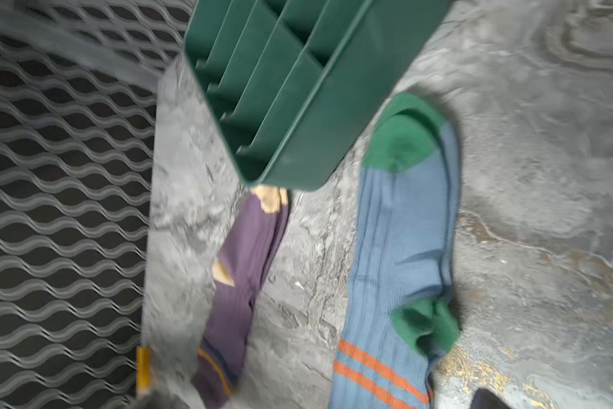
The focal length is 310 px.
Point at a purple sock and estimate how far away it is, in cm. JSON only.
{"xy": [254, 238], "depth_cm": 39.7}
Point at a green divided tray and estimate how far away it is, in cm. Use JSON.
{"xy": [346, 42], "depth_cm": 21.8}
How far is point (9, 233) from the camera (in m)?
0.584
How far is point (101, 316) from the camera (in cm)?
67.6
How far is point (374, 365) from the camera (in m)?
0.267
